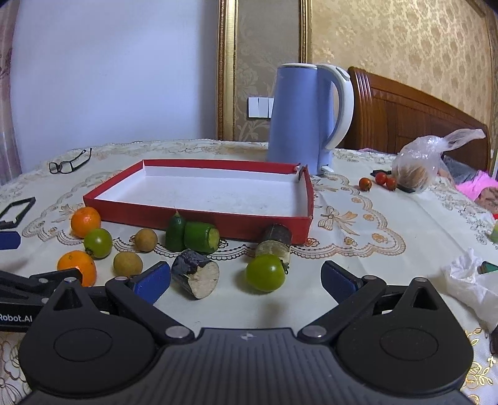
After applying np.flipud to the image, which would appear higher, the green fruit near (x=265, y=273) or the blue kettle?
The green fruit

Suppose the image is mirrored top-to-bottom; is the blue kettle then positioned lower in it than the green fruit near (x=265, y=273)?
Yes

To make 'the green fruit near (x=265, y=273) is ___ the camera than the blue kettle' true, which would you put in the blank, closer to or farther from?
Closer to

